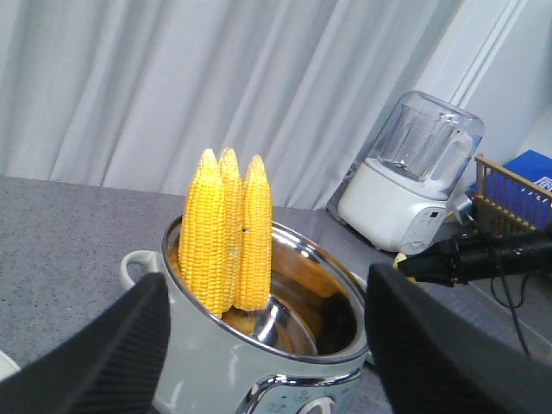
the pot at [286, 357] camera distance (centimetres): 34.3
the pot at [286, 357] vert. offset from the gripper's centerline, wrist cam (centimetres; count down as positive): 18.0
lateral correction for the pot at [286, 357]: right
